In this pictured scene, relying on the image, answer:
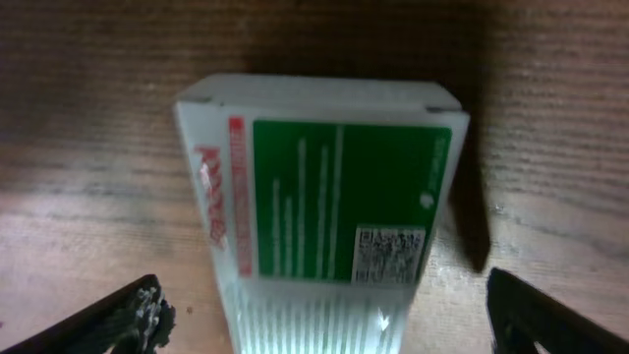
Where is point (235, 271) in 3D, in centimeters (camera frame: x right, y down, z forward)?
(-1.7, 2.1, 7.0)

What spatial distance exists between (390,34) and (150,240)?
0.10 meters

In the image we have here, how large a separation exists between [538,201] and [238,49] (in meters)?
0.09

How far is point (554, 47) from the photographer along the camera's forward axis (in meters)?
0.07

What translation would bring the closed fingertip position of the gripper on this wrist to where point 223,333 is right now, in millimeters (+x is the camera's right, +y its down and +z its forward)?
(-36, 29, 34)

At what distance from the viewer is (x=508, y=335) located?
79mm

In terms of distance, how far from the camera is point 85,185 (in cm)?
10.1

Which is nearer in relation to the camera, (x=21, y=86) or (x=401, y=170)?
(x=401, y=170)

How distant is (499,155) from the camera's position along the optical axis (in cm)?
8.3

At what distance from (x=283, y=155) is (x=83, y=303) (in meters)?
0.13

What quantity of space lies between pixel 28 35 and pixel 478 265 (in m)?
0.14

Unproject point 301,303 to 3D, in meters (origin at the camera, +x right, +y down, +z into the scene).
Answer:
(-0.002, 0.029, 0.073)

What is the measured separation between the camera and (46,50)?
82 mm

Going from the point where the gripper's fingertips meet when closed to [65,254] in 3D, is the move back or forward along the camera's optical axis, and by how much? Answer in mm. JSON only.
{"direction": "forward", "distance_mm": 22}

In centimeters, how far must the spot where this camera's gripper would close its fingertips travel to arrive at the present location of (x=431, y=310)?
4.7

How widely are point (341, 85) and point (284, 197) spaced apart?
0.03m

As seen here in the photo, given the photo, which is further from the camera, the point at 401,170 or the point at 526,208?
the point at 526,208

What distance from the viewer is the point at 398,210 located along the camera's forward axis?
60 millimetres

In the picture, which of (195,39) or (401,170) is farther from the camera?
(195,39)

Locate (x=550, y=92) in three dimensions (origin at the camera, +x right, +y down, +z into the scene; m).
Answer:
(0.056, -0.020, 0.074)

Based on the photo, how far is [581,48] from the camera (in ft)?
0.23

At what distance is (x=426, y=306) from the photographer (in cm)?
11.0

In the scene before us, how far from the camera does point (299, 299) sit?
72 millimetres

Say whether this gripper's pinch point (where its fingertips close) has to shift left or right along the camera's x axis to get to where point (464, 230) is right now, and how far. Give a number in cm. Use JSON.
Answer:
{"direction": "right", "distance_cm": 4.6}

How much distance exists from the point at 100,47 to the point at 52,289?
0.342 ft
